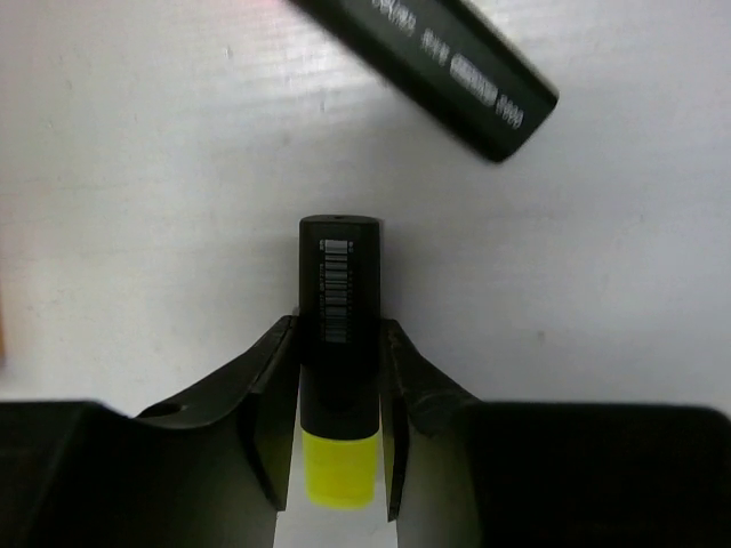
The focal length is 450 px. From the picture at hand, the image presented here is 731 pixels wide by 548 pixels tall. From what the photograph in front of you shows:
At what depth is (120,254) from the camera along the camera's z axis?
0.486ft

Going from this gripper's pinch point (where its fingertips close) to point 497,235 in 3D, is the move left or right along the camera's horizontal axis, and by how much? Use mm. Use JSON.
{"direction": "right", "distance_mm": 48}

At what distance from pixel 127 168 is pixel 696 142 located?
16.5cm

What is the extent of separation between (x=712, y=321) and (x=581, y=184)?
2.49 inches

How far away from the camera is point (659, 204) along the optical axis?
128 mm

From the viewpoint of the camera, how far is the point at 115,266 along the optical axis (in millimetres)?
150

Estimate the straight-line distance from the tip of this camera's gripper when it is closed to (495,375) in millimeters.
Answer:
55

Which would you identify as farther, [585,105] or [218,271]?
[218,271]

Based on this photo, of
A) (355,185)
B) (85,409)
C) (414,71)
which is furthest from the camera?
(355,185)

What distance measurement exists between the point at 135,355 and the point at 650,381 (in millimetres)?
180

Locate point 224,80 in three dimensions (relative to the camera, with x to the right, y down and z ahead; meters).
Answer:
(-0.037, -0.056, 0.126)

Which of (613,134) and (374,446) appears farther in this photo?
(374,446)

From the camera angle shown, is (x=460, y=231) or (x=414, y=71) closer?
(x=414, y=71)

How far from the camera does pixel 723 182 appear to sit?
0.125m

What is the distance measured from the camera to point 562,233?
134mm

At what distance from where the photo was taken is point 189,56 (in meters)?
0.124

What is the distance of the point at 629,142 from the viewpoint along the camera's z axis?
123mm

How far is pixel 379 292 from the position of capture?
0.136m

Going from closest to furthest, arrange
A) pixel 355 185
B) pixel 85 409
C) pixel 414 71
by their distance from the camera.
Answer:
pixel 85 409 → pixel 414 71 → pixel 355 185

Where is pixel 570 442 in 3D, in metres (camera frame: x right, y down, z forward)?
(0.015, 0.012, 0.032)

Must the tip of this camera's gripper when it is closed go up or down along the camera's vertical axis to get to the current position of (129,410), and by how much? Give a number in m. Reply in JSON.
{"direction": "down", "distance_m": 0.034}

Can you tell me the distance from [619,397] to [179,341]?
0.154 meters

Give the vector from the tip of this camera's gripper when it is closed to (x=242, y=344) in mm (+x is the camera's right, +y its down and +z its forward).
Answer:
(-35, 6, 7)

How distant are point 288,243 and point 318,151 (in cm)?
3.0

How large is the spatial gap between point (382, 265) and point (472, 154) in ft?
0.138

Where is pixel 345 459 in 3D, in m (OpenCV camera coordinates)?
(-0.004, 0.057, 0.141)

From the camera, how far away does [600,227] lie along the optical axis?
0.434ft
